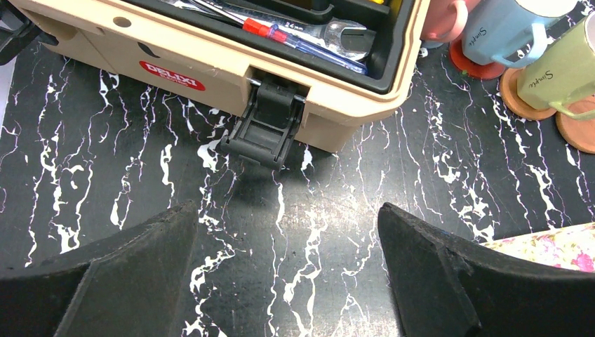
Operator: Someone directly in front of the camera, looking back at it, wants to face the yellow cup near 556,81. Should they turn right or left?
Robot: left
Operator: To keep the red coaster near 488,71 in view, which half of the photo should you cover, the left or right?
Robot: left
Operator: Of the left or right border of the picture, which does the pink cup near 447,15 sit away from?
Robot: left
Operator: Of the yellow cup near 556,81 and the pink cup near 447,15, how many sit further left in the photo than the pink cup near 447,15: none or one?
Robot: none
